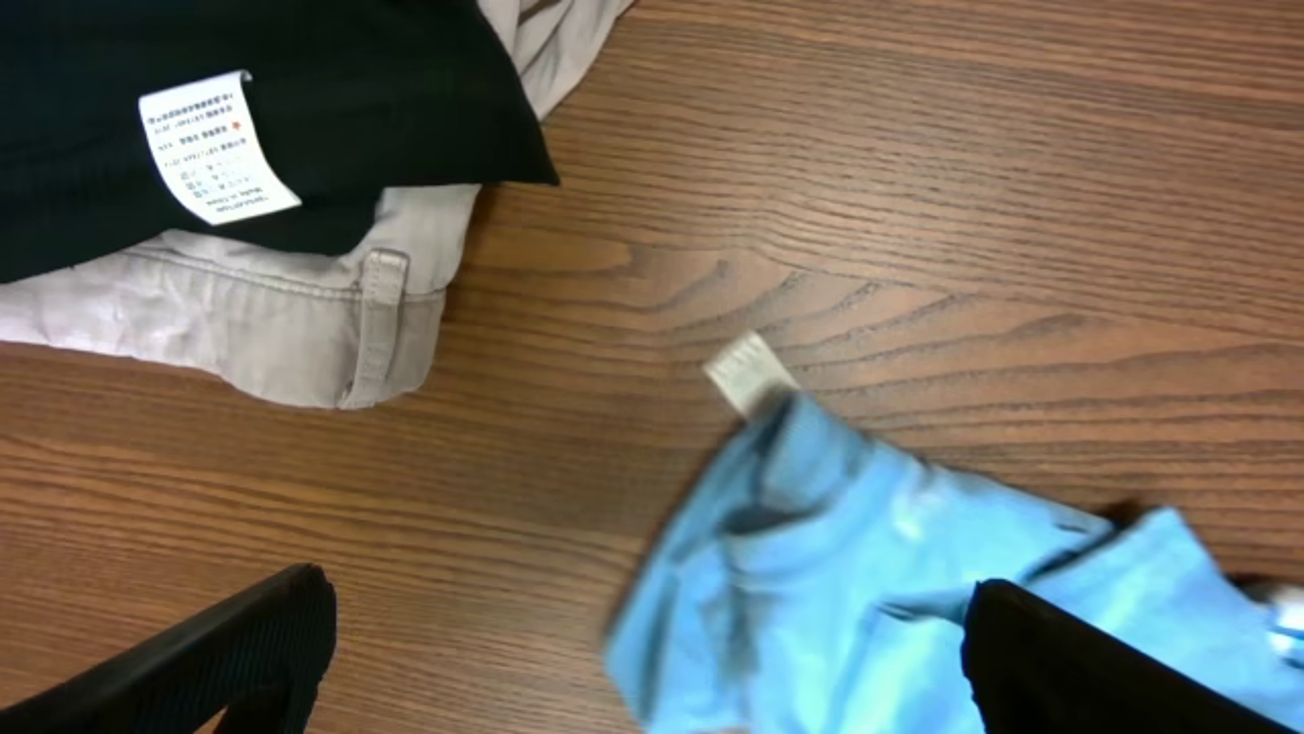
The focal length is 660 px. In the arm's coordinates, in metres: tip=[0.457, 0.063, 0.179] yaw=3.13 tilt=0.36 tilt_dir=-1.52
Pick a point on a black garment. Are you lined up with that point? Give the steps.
Black garment: at (382, 92)
Going straight down, the gripper lands at: (664, 406)
Error right in the image ~ -0.067 m
Error up in the image ~ 0.092 m
Image right, in the arm's axes = (cos(yaw), sin(yaw)) = (cos(3.13), sin(3.13)) = (-1.000, 0.012)
Image up, in the arm's axes = (-sin(yaw), cos(yaw)) = (-0.012, -1.000)
Move = error right * image right + error up * image up = -0.067 * (-1.000, 0.012) + 0.092 * (-0.012, -1.000) = (0.066, -0.093) m
New position = tip + move = (0.457, 0.063) + (0.066, -0.093) = (0.523, -0.030) m
Distance to move = sqrt(0.066**2 + (-0.093)**2) = 0.114 m
Lined up (within 0.02 m)? 0.114 >= 0.02, so no
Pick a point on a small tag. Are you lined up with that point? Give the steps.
Small tag: at (225, 184)
Going straight down, the gripper lands at: (664, 406)
Error right in the image ~ -0.106 m
Error up in the image ~ 0.071 m
Image right, in the arm's axes = (cos(yaw), sin(yaw)) = (cos(3.13), sin(3.13)) = (-1.000, 0.012)
Image up, in the arm's axes = (-sin(yaw), cos(yaw)) = (-0.012, -1.000)
Move = error right * image right + error up * image up = -0.106 * (-1.000, 0.012) + 0.071 * (-0.012, -1.000) = (0.105, -0.072) m
New position = tip + move = (0.457, 0.063) + (0.105, -0.072) = (0.562, -0.009) m
Distance to move = sqrt(0.105**2 + (-0.072)**2) = 0.127 m
Lined up (within 0.02 m)? 0.127 >= 0.02, so no
